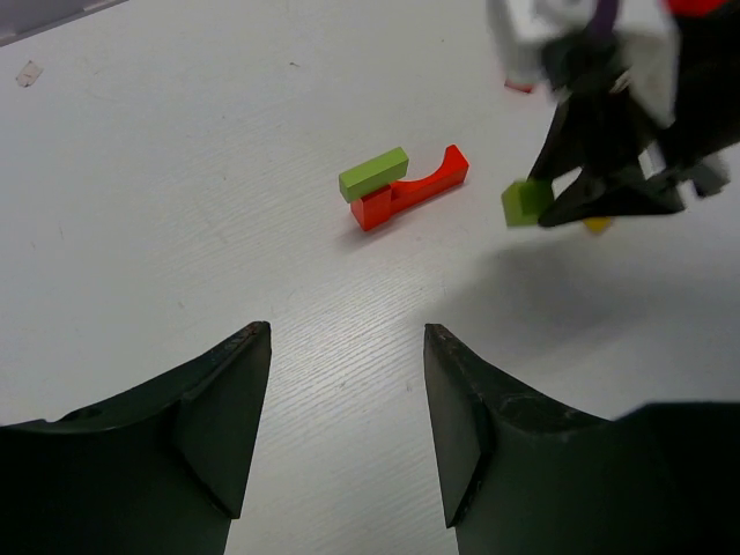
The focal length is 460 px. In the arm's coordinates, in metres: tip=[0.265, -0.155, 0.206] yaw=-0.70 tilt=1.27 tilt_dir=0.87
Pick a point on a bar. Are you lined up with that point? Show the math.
Bar: at (374, 174)
Where the gripper would land if lowered straight down: (352, 406)
Offset right in the image ≈ 0.014 m
Offset up in the image ≈ 0.149 m
Image right, in the arm's axes = (cos(yaw), sin(yaw)) = (cos(-0.70), sin(-0.70)) = (0.765, -0.644)
Image up, in the arm's axes = (-sin(yaw), cos(yaw)) = (0.644, 0.765)
Move = offset right · image right + offset up · image up = 0.014 · (0.765, -0.644) + 0.149 · (0.644, 0.765) = (0.107, 0.105) m
New position = tip + move = (0.265, -0.155) + (0.107, 0.105) = (0.372, -0.050) m
Length of the move = √(0.107² + 0.105²) = 0.150 m
Lined up (within 0.02 m)? 0.150 ≥ 0.02, so no
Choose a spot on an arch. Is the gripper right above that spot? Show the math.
Arch: at (419, 187)
Where the gripper would land if lowered straight down: (352, 406)
Offset right in the image ≈ 0.052 m
Offset up in the image ≈ 0.169 m
Image right, in the arm's axes = (cos(yaw), sin(yaw)) = (cos(-0.70), sin(-0.70)) = (0.765, -0.644)
Image up, in the arm's axes = (-sin(yaw), cos(yaw)) = (0.644, 0.765)
Move = offset right · image right + offset up · image up = 0.052 · (0.765, -0.644) + 0.169 · (0.644, 0.765) = (0.149, 0.096) m
New position = tip + move = (0.265, -0.155) + (0.149, 0.096) = (0.414, -0.059) m
Length of the move = √(0.149² + 0.096²) = 0.177 m
Lined up (within 0.02 m)? 0.177 ≥ 0.02, so no
